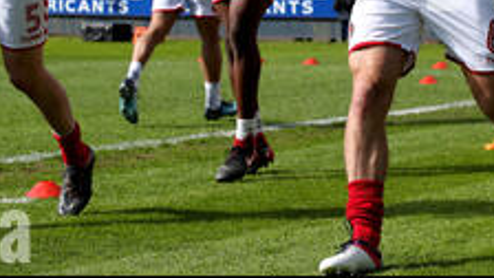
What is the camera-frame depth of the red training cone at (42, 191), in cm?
670.3
